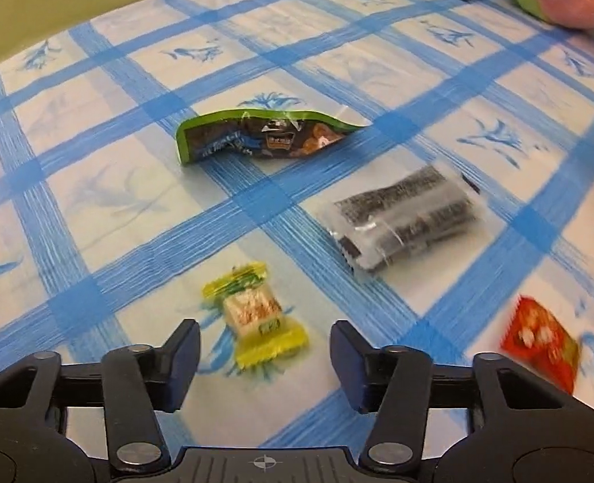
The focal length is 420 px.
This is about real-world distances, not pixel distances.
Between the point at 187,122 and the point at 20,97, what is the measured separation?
0.21m

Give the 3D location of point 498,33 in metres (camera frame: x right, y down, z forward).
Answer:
(0.225, -0.223, 0.396)

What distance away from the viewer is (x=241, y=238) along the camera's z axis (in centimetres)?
21.9

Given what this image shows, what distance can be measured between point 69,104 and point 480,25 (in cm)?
42.3

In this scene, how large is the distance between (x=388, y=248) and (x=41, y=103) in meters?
0.30

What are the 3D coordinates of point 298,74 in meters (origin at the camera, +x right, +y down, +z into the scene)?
(0.002, -0.129, 0.319)

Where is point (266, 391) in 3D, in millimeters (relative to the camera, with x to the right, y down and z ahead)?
(-12, 62, 171)

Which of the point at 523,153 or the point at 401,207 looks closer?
the point at 401,207

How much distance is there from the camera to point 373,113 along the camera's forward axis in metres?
0.29

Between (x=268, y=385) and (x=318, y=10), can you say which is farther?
(x=318, y=10)

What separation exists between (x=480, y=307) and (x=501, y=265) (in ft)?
0.10

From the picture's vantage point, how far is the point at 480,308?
0.20 m

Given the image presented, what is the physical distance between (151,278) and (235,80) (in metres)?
0.18

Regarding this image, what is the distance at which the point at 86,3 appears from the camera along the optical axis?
1.06 metres

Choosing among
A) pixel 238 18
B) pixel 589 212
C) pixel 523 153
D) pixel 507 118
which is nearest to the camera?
pixel 589 212

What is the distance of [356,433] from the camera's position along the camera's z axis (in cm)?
16.1

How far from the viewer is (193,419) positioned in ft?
0.53

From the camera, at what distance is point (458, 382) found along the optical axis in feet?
0.29

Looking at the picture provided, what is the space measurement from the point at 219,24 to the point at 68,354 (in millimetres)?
333

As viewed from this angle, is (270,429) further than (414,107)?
No

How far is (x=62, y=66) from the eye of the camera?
0.34 metres

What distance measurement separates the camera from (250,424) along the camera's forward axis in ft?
0.53

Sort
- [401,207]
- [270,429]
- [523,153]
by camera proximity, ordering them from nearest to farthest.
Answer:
[270,429] < [401,207] < [523,153]
